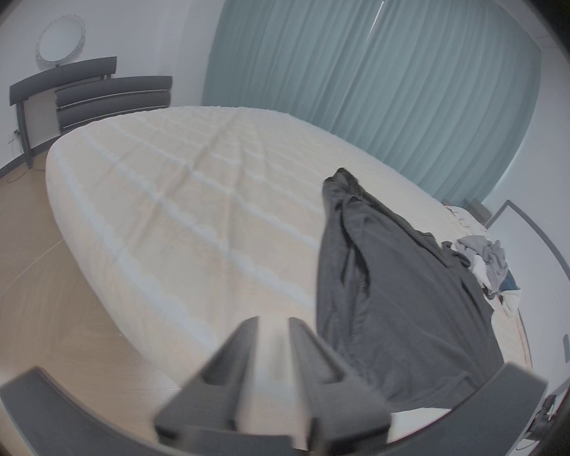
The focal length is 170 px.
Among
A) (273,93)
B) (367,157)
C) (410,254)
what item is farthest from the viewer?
(273,93)

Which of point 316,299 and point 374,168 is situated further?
point 374,168

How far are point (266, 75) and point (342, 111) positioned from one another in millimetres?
843

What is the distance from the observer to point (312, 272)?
174 millimetres

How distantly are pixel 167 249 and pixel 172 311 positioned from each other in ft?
0.188

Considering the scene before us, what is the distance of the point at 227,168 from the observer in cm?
26.3

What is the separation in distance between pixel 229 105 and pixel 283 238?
7.018ft

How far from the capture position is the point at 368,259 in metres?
0.213

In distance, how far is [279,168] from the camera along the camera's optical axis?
33.2 cm

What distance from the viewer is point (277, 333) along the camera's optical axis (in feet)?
0.390

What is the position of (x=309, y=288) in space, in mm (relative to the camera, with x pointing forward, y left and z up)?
(158, -24, -58)

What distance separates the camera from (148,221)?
0.472 feet

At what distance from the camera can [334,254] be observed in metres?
0.197

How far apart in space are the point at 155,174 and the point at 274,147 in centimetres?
30.3

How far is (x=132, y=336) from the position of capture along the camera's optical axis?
8.0 centimetres

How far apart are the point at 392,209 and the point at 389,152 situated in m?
1.274

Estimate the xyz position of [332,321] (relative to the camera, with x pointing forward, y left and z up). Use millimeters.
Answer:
(134, -42, -80)

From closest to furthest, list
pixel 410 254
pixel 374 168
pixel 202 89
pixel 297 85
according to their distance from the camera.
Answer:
pixel 410 254, pixel 374 168, pixel 297 85, pixel 202 89

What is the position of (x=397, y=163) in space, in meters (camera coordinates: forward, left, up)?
(1.339, -1.011, 0.574)

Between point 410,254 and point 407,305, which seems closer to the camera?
point 407,305

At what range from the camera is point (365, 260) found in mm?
210

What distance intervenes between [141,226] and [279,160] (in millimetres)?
302
